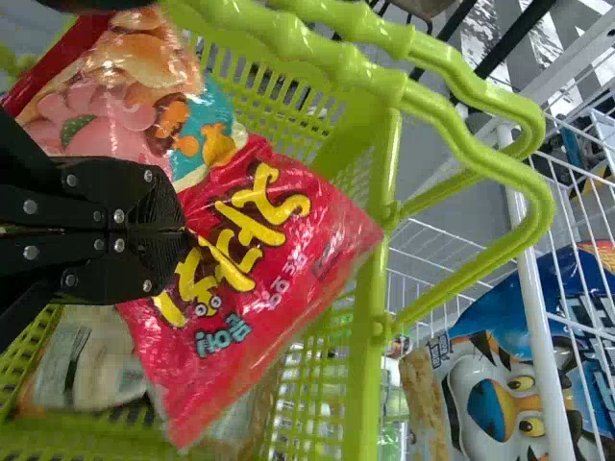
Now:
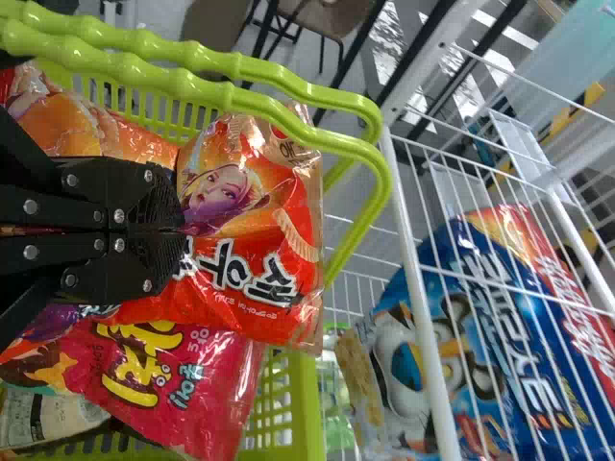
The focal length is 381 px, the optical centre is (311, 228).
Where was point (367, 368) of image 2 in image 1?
[438, 397]
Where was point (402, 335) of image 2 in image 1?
[484, 371]
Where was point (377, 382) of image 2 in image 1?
[447, 416]
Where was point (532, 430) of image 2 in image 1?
out of view
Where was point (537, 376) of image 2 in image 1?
out of view
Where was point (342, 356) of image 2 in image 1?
[408, 376]
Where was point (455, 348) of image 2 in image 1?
hidden
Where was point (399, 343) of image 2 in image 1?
[480, 379]
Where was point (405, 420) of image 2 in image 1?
out of view
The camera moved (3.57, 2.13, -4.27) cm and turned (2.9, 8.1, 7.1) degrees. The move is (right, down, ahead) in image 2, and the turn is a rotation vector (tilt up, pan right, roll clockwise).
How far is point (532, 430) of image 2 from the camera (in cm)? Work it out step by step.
Match in image 1: out of view, so can't triangulate
Depth by eye ≈ 33.0 cm
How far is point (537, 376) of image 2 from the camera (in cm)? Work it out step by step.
Match in image 1: out of view, so can't triangulate
Depth by eye ≈ 35.2 cm
